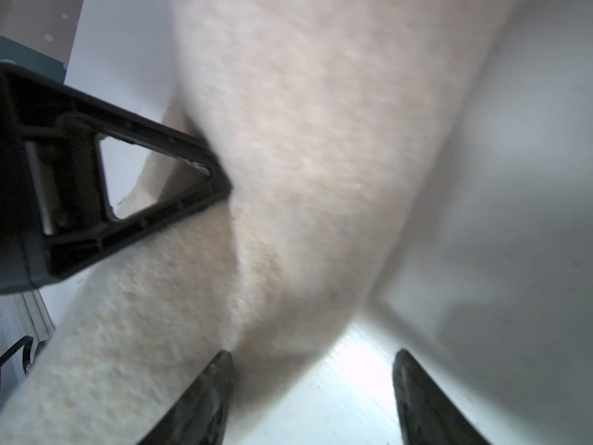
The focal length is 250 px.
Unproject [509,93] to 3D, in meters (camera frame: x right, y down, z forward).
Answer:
(0.083, -0.047, 0.093)

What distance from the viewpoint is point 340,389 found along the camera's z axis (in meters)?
0.123

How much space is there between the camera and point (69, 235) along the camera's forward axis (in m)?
0.085

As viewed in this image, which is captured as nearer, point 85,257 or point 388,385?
point 85,257

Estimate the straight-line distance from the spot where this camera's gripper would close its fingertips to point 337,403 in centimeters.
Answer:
4.7

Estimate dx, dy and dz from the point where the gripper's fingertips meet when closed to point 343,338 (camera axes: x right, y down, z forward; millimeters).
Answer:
(19, 3, 28)

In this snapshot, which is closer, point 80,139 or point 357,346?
point 80,139

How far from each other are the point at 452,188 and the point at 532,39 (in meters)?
0.058

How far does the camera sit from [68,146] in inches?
3.36

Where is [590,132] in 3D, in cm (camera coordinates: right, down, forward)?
(10.3, -2.9, 8.2)

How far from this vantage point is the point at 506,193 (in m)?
0.093

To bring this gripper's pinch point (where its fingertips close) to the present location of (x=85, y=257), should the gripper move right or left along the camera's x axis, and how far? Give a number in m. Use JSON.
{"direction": "left", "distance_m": 0.077}

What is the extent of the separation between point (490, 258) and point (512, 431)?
0.197ft

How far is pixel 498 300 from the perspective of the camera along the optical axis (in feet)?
0.307

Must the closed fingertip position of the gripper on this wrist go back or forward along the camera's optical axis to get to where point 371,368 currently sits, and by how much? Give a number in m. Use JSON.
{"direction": "forward", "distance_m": 0.021}

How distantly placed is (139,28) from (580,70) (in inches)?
12.54

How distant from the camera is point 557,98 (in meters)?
0.086

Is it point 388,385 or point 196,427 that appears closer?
point 196,427

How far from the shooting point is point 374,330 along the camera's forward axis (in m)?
0.116

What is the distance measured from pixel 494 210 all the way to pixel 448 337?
0.052 m

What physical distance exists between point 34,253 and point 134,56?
0.240 meters

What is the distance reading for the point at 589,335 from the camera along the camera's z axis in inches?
3.17

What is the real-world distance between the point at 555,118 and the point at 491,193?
1.24 inches

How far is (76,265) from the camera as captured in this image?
0.087 m

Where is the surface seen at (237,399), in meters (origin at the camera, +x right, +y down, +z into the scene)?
(-0.024, 0.067, 0.103)
